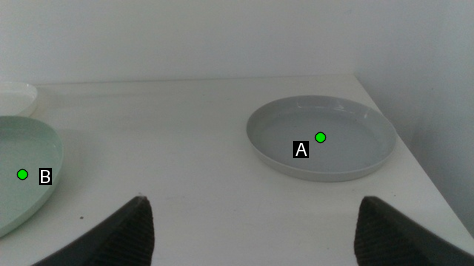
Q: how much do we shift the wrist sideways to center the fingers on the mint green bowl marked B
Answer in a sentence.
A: The left/right displacement of the mint green bowl marked B relative to the tool tip is 25.5 cm left.
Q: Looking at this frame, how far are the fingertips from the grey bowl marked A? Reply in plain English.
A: Distance from the fingertips to the grey bowl marked A: 33.8 cm.
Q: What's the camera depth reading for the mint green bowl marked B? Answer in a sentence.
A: From the lens, the mint green bowl marked B is about 38.8 cm away.
